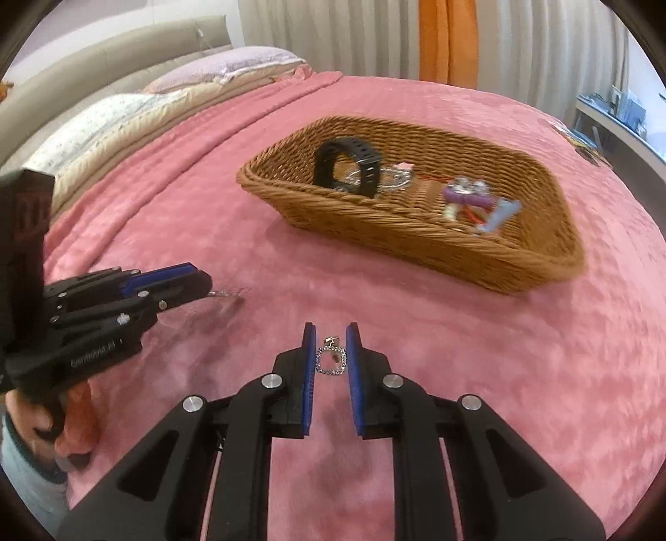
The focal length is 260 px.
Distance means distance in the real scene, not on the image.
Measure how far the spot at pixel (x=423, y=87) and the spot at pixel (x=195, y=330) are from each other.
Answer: 1111 mm
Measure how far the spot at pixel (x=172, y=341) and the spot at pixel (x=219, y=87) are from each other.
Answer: 814 mm
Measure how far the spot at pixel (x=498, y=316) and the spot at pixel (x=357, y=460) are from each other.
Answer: 135 mm
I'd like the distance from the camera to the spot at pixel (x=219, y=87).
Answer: 607 mm
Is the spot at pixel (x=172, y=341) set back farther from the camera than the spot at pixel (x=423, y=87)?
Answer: No
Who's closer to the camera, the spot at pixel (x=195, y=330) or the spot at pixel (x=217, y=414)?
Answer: The spot at pixel (x=217, y=414)
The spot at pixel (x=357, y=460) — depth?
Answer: 109 mm
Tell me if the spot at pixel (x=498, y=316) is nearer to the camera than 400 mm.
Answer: Yes
